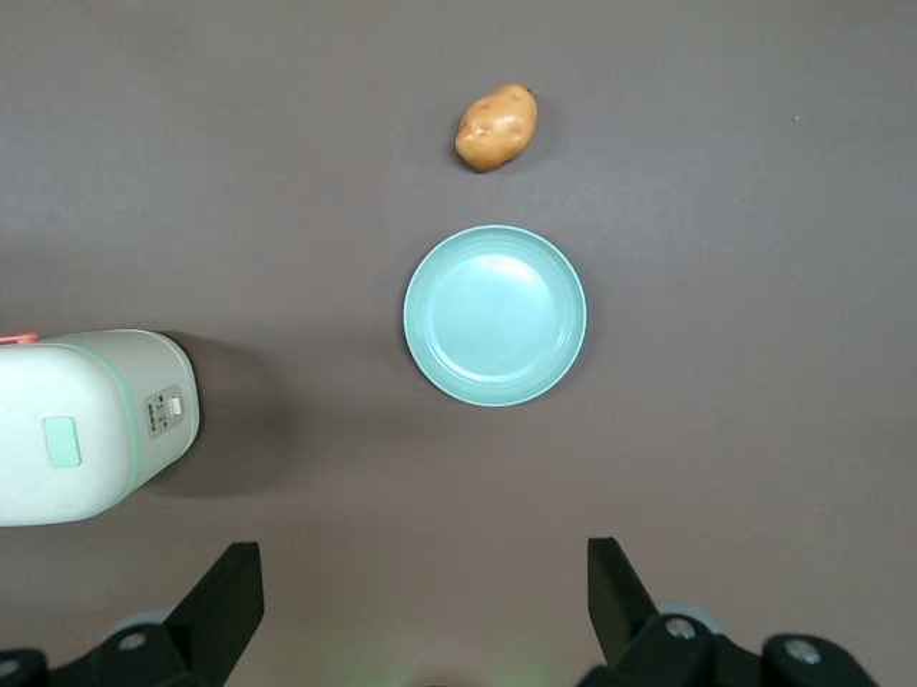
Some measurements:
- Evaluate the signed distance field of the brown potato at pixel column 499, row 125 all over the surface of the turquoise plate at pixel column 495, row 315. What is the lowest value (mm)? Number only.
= 55
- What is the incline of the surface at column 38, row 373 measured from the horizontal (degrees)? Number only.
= 17
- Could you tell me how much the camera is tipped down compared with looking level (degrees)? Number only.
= 82
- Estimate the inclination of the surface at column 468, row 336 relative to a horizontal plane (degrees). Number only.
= 1
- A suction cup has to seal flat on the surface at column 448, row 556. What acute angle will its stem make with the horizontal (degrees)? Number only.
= 90
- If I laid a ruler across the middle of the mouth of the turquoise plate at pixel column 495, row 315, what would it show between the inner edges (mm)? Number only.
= 184
